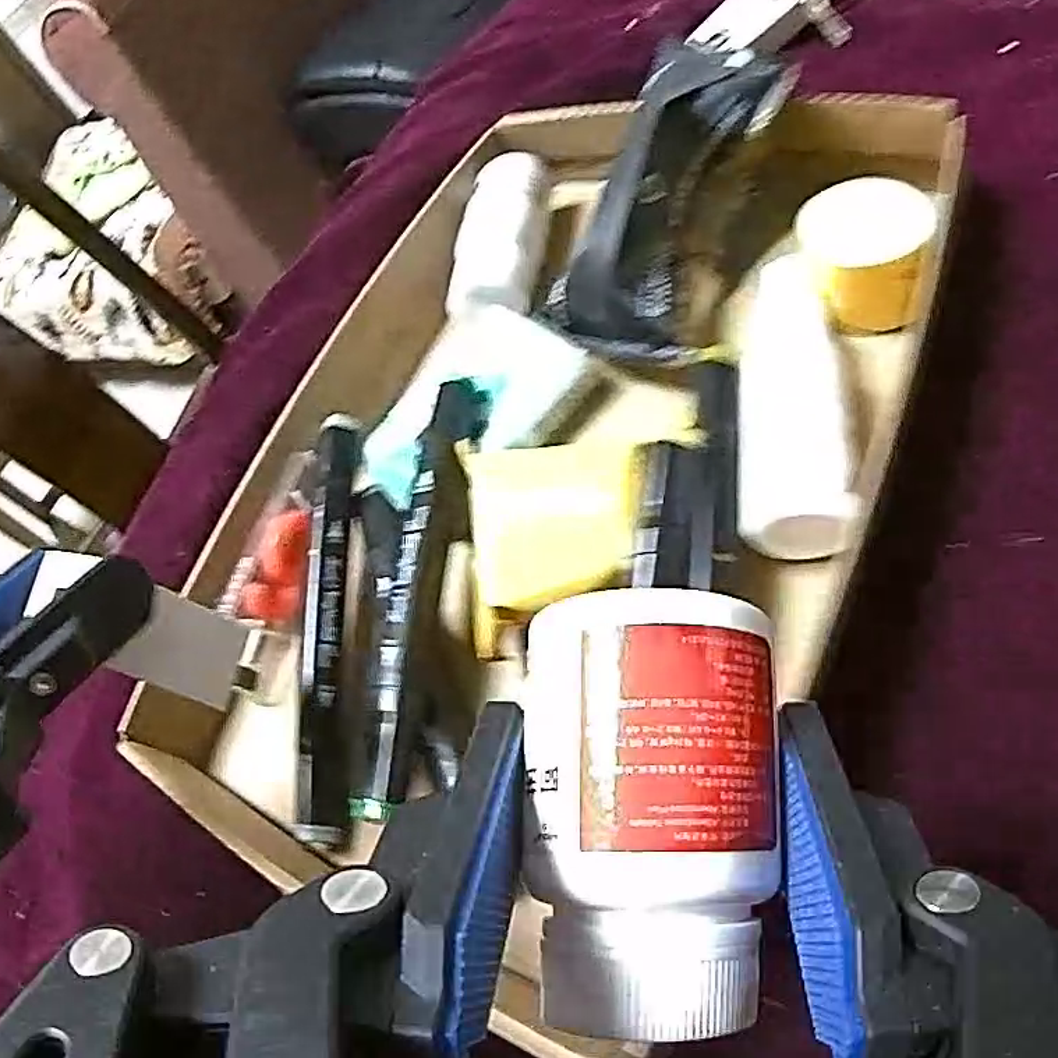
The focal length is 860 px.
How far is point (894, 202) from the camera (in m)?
0.242
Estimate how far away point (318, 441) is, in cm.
28.1
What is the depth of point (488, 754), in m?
0.101
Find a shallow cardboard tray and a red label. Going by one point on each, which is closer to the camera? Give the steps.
Shallow cardboard tray: pixel (226, 767), depth ≈ 26.2 cm
Red label: pixel (690, 785), depth ≈ 9.4 cm
Depths: 9.4 < 26.2
Closer: red label
